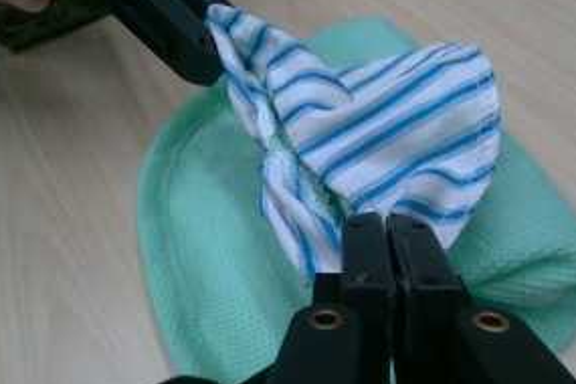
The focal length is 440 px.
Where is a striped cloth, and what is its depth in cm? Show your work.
Location: (376, 134)
Opposite edges: (260, 144), (493, 86)
Size in the image = sqrt((493 - 260)^2 + (144 - 86)^2) = 240 px
Physical size: about 7.5 cm
Depth = focal length * physical size / size in the image = 440 * 7.5 / 240 = 13.8 cm
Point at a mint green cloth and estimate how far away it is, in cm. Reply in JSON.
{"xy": [534, 263], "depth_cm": 12.3}
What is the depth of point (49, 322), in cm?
16.8
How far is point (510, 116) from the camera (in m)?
0.193
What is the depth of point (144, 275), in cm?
17.4
